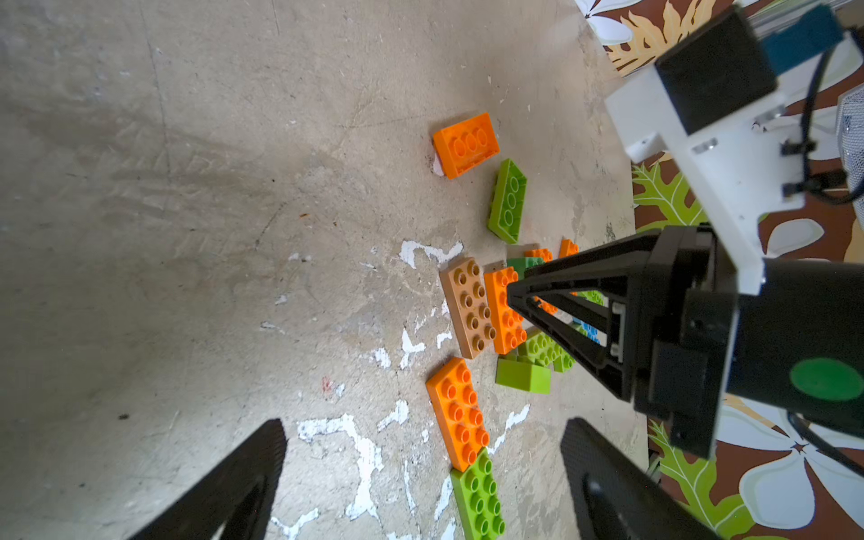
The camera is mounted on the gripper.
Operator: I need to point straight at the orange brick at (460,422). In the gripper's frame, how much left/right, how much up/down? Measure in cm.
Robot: right by 2.2 / down by 9.6
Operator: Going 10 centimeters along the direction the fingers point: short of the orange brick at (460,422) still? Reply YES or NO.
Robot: NO
